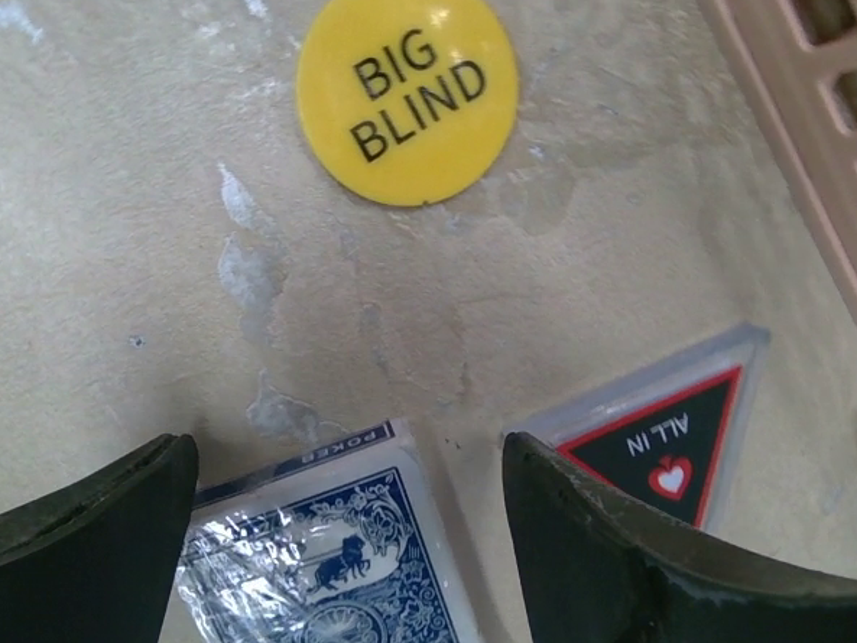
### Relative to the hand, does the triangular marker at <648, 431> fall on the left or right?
right

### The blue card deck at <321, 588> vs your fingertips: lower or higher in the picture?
lower

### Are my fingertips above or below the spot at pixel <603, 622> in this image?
above

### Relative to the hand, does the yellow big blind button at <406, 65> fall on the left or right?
right

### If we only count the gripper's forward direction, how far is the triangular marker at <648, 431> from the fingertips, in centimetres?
around 0.9 cm

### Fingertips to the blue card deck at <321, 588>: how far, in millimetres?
around 35 mm

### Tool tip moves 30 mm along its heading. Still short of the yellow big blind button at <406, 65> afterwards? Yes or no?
yes

